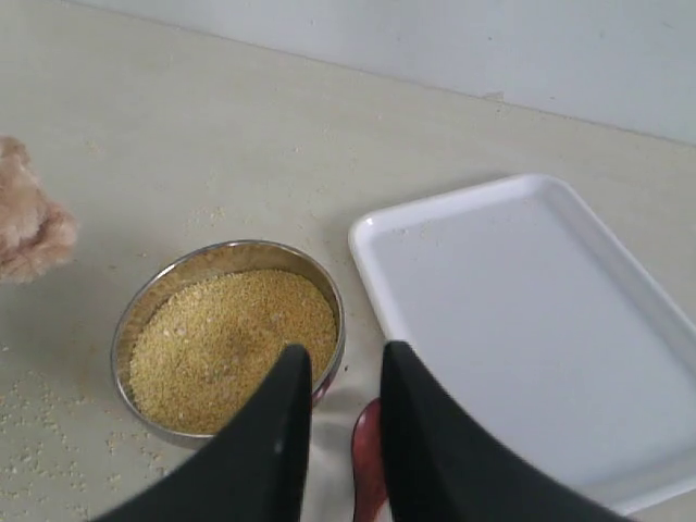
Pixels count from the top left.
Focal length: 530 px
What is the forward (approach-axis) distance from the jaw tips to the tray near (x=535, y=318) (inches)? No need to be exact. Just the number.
10
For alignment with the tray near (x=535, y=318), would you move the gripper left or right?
right
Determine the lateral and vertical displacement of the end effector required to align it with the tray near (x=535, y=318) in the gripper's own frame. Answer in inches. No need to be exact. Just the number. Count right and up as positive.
(6, -5)
